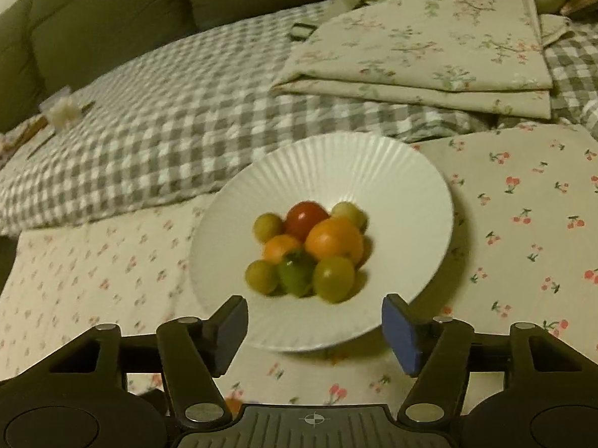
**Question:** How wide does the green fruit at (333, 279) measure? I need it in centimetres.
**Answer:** About 2.8 centimetres

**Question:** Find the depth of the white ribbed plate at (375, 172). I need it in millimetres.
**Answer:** About 324 millimetres

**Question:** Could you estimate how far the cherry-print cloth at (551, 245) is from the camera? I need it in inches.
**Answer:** About 9.3 inches

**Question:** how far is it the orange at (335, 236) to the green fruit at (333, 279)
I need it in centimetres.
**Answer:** About 3.5 centimetres

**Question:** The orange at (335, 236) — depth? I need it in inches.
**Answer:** About 10.7 inches

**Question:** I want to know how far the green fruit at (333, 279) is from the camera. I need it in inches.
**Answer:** About 9.8 inches

